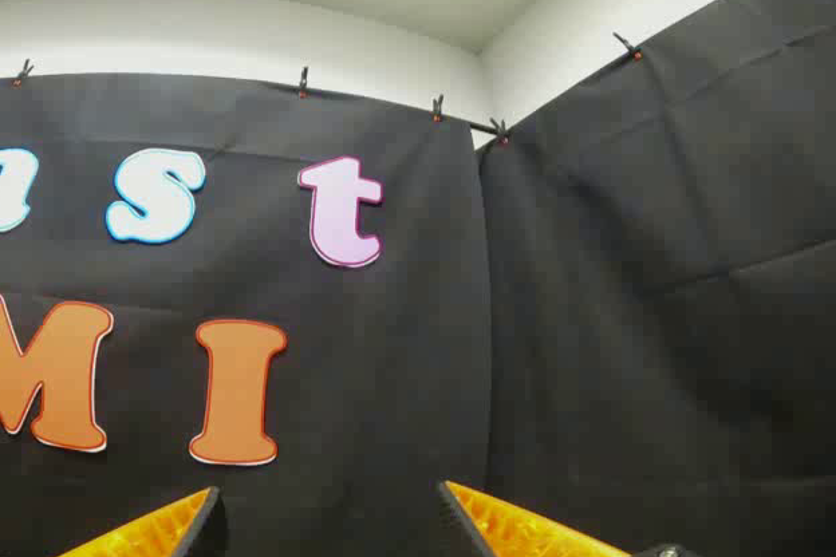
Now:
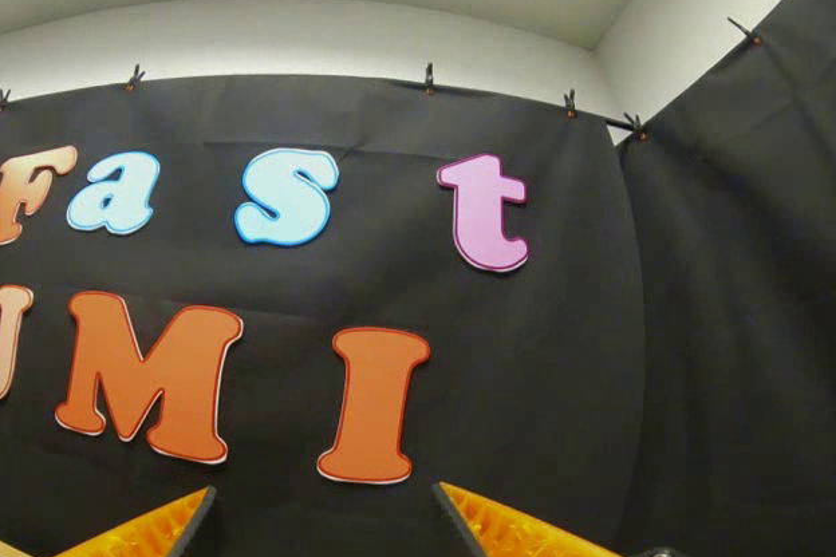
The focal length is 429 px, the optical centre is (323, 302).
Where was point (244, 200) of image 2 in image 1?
[115, 198]
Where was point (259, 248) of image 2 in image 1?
[127, 245]
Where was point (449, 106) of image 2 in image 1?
[318, 109]
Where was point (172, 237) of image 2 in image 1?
[46, 235]
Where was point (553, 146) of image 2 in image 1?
[415, 149]
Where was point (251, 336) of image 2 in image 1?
[121, 330]
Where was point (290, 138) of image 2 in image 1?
[162, 138]
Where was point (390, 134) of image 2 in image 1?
[258, 136]
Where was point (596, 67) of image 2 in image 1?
[479, 71]
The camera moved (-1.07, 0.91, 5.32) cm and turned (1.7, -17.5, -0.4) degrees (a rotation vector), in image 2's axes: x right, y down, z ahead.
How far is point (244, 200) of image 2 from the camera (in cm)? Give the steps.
In image 1: (115, 198)
Lens distortion: too large to triangulate
Depth by eye: about 69.4 cm
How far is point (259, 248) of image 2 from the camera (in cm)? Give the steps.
In image 1: (127, 245)
Lens distortion: too large to triangulate
Depth by eye: about 67.8 cm
